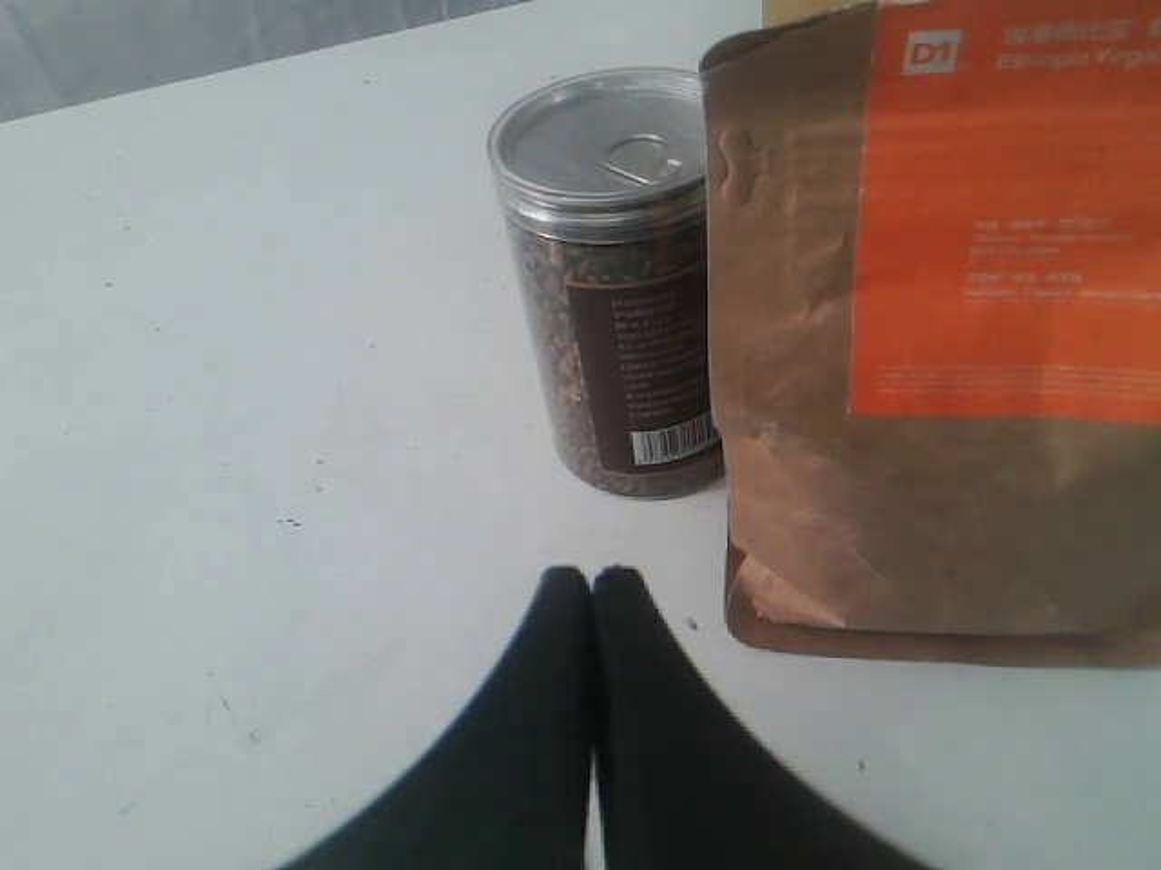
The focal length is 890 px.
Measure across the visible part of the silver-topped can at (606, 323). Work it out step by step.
Physical span ≈ 13.7 cm
Edges: (590, 74), (618, 494)
Span in the image = √((618 - 590)² + (494 - 74)²) = 421 px
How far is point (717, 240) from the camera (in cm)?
18.9
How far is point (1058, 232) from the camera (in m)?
0.17
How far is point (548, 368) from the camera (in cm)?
28.4
